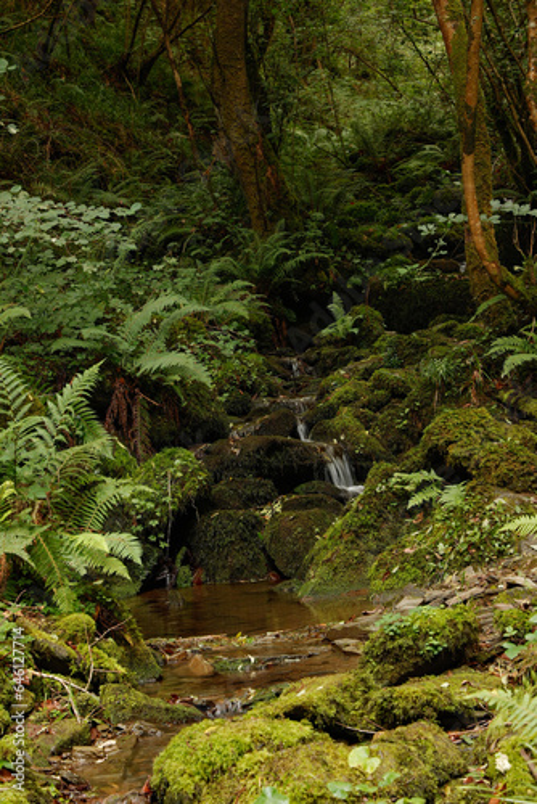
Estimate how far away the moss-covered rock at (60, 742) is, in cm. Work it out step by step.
Opposite edges: (31, 754), (89, 725)
Real size ≈ 26.9 cm
Size in pixels = √((89 - 31)² + (754 - 725)²) = 65 px
Focal length ≈ 690 px
Depth = focal length · real size / size in pixels = 690 · 26.9 / 65 = 285.6 cm
